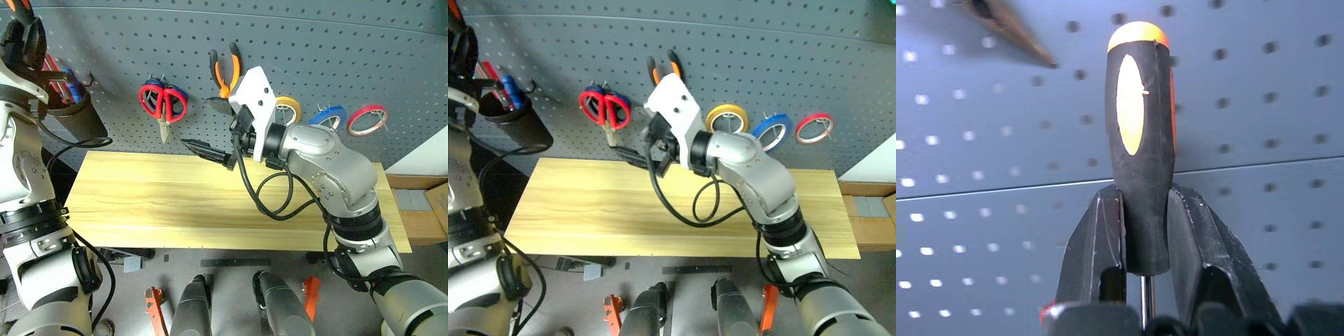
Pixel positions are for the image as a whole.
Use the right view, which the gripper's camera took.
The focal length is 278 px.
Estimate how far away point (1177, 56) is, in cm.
15.3
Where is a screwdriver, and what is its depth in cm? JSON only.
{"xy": [1137, 140], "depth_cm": 8.6}
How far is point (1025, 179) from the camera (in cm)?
17.4
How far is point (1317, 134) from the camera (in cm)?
15.7
